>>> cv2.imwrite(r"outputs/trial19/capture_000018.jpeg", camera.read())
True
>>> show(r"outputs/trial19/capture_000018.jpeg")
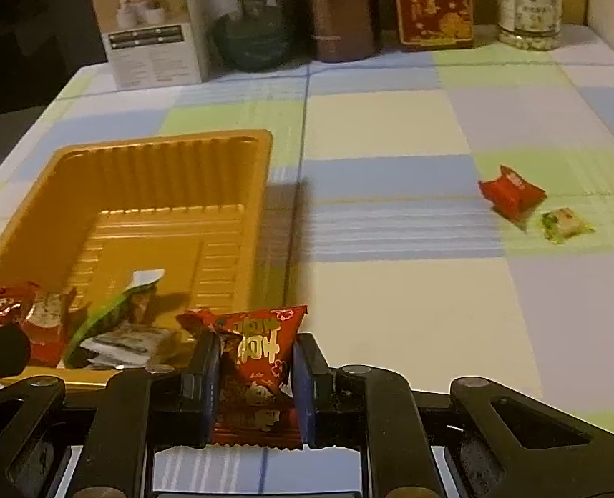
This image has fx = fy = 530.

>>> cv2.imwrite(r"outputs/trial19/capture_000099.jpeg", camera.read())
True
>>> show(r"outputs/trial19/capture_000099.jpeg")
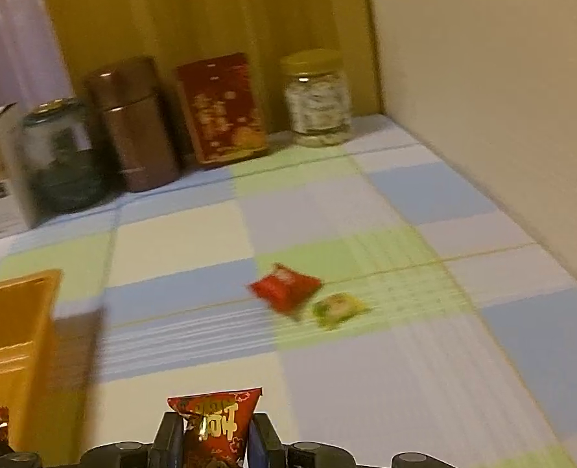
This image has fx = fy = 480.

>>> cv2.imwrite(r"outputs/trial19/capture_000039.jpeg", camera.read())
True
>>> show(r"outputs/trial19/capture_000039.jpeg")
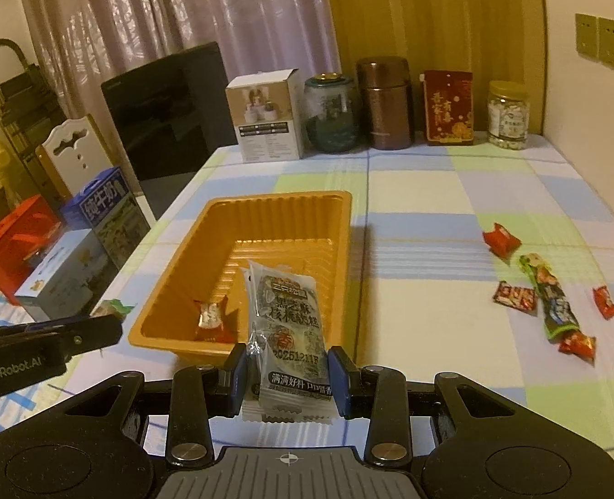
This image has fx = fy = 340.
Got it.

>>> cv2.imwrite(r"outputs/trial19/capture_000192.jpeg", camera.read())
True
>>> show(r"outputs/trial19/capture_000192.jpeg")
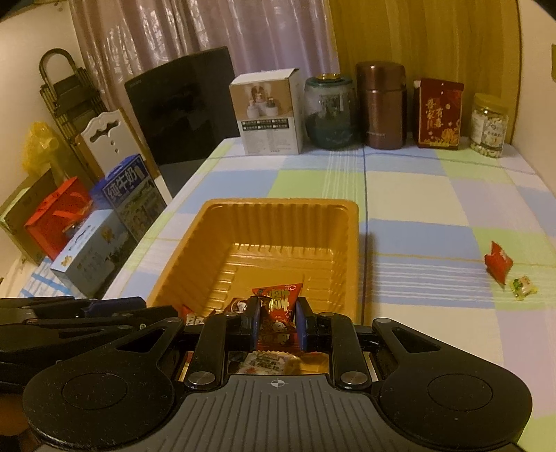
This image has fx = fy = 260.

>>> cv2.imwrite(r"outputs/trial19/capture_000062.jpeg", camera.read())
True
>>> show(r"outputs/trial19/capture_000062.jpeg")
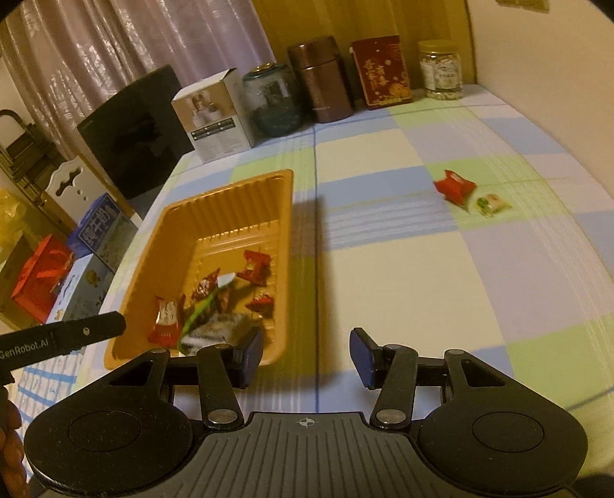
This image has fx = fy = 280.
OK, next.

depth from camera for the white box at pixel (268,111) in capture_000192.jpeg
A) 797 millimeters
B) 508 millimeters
B

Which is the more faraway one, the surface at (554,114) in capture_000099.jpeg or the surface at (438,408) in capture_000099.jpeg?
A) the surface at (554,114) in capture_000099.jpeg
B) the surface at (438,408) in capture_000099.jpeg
A

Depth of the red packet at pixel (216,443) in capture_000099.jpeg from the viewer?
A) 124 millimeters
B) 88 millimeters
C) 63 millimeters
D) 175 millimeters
A

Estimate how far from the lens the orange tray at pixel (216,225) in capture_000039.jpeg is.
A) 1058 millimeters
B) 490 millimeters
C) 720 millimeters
B

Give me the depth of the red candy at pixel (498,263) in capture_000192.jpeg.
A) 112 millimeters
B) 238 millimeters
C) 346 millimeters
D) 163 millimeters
B

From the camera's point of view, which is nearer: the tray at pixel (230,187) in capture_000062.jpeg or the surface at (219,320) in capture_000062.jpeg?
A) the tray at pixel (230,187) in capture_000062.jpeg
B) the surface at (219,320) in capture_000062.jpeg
B

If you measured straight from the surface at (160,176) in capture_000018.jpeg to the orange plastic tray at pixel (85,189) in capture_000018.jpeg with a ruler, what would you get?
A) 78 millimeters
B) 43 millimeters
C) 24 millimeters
A

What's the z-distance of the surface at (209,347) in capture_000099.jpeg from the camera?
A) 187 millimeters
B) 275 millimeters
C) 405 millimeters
C

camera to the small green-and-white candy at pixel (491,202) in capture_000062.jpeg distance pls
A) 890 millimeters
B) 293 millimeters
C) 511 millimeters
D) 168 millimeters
B

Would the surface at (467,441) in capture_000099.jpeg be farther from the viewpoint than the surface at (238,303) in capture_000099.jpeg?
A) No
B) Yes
A

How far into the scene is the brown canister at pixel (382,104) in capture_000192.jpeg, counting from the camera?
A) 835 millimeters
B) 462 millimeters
B

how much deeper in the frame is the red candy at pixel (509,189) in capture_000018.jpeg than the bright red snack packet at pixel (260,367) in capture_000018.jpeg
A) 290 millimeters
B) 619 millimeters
A

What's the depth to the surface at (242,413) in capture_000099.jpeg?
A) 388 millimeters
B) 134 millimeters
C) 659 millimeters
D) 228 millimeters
B

